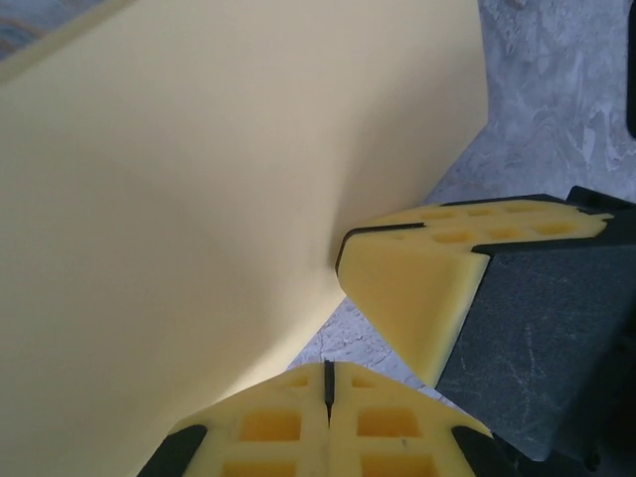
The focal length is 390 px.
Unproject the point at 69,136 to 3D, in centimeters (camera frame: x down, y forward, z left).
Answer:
(-1.8, 6.6, 4.4)

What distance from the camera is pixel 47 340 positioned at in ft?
0.239

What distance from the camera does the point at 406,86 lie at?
121mm

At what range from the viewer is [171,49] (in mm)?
73

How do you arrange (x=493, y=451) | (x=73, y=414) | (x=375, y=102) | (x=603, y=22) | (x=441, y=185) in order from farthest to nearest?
(x=603, y=22), (x=441, y=185), (x=375, y=102), (x=73, y=414), (x=493, y=451)

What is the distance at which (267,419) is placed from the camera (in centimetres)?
7.1

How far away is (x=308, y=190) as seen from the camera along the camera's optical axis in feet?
0.346

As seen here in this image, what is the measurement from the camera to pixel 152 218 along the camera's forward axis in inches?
3.13

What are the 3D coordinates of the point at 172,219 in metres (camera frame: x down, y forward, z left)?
(-0.004, 0.082, 0.032)

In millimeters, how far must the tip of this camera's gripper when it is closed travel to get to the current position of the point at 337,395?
21

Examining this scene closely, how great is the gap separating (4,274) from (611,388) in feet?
0.405

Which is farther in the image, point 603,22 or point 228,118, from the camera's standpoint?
point 603,22

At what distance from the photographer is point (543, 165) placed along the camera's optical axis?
0.710 feet

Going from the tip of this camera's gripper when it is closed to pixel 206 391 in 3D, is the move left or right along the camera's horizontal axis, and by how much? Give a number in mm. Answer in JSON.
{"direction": "left", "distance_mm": 32}

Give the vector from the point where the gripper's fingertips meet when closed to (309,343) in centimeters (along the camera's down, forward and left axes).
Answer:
(-0.2, 3.2, 0.6)

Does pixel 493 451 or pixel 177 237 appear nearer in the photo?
pixel 493 451

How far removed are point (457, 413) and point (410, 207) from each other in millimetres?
86

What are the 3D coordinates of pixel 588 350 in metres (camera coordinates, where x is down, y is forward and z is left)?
(0.024, 0.083, -0.057)

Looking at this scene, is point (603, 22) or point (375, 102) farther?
point (603, 22)

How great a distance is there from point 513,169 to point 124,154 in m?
0.178

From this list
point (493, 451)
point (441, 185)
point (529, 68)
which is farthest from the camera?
point (529, 68)

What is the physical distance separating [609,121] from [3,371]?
35.6cm

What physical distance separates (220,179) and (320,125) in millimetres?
31

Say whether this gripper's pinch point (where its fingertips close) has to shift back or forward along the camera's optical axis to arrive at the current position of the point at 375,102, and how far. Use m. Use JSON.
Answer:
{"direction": "forward", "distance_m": 0.020}

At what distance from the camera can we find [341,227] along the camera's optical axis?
118 mm

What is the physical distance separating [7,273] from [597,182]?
360mm

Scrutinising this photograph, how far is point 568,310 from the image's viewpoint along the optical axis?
0.081 meters
